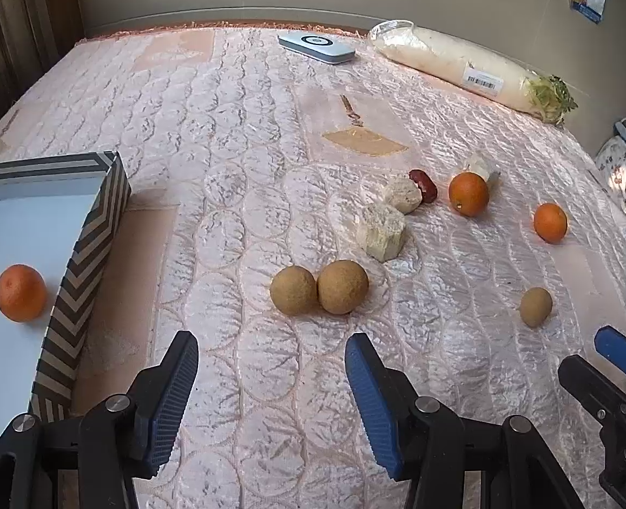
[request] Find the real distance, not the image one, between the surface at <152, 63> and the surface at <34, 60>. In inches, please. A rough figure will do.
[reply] 14 inches
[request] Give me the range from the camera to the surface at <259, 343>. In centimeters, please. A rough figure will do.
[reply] 16 centimeters
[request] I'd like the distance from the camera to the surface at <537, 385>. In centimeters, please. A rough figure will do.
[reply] 16 centimeters
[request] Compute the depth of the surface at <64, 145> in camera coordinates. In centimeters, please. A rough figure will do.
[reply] 22 centimeters
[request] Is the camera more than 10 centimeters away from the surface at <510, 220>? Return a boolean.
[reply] true
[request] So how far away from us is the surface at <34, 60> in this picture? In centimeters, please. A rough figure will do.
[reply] 39 centimeters
